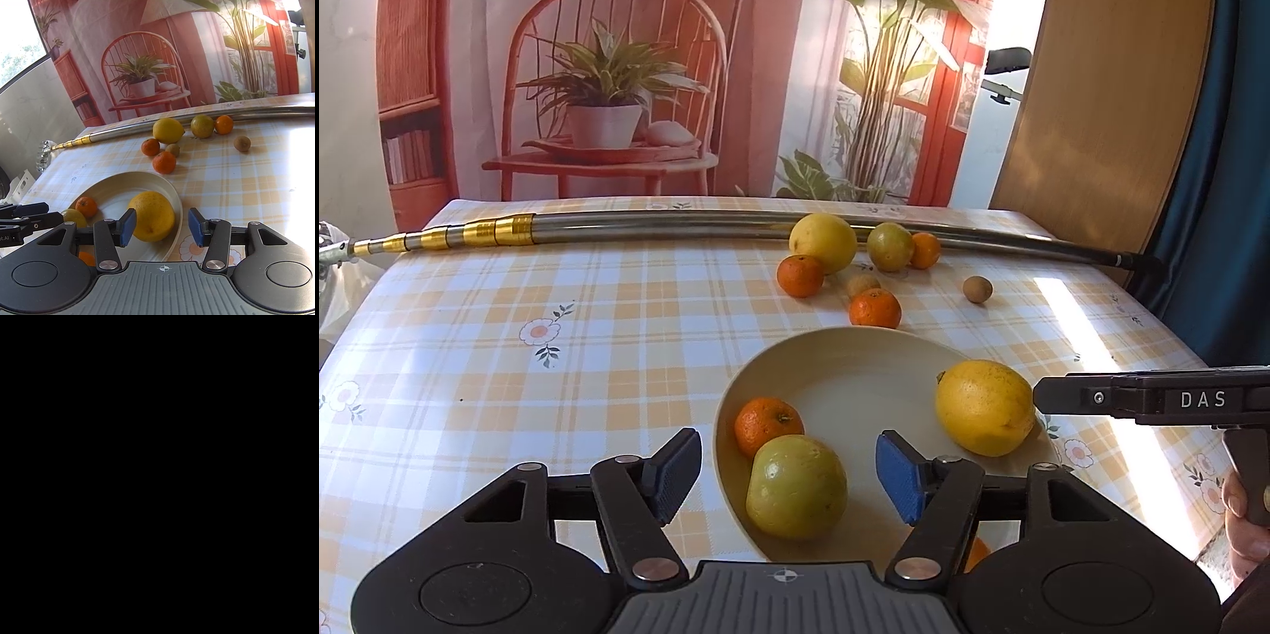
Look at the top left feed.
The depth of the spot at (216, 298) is 3.9 cm.
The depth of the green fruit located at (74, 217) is 23.1 cm.
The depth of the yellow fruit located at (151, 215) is 17.9 cm.
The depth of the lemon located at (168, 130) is 35.8 cm.
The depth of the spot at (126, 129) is 48.0 cm.
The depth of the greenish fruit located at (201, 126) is 33.6 cm.
